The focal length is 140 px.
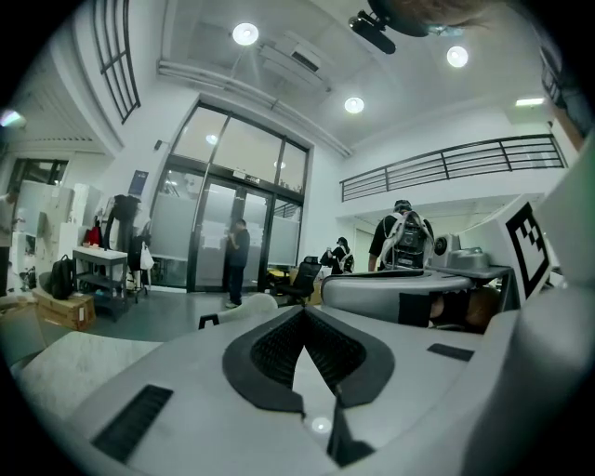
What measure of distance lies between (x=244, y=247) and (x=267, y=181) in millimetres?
1765

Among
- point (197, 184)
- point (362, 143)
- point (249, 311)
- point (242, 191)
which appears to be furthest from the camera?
point (362, 143)

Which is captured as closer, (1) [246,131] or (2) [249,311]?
(2) [249,311]

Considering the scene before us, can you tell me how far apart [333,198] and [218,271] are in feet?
11.76

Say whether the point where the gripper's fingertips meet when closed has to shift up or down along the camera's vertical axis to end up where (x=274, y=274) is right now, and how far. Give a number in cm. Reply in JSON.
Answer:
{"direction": "down", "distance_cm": 76.7}

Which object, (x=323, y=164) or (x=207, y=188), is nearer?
(x=207, y=188)

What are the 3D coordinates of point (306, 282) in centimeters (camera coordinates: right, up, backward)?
(11.5, -78.5, -240.5)

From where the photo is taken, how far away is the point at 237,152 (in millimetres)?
2846

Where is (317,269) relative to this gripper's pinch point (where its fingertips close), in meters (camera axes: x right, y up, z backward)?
(0.330, -0.552, -2.529)

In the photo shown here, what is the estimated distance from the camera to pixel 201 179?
2405mm

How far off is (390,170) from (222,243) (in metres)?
4.30

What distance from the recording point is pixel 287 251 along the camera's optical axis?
357.4cm

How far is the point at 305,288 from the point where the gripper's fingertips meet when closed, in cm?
241.0

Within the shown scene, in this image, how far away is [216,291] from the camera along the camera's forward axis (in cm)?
257.2

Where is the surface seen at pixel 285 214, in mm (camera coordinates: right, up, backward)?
(-359, 604, -3598)

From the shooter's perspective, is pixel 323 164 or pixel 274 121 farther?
pixel 323 164

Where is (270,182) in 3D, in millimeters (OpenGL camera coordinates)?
(-722, 1338, -3258)

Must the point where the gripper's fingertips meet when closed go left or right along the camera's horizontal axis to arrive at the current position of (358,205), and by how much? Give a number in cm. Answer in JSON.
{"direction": "right", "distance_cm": 161.1}

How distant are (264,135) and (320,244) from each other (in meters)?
3.37

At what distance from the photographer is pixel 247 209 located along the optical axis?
300.9 centimetres

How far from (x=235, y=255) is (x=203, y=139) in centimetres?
266.1

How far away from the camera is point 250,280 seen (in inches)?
118.58

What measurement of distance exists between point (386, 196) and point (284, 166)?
2.75 meters

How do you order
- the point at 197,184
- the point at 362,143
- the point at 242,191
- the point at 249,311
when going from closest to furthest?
1. the point at 249,311
2. the point at 197,184
3. the point at 242,191
4. the point at 362,143

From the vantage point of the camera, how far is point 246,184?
295.8 centimetres

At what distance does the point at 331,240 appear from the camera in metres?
4.03

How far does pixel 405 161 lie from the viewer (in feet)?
8.65
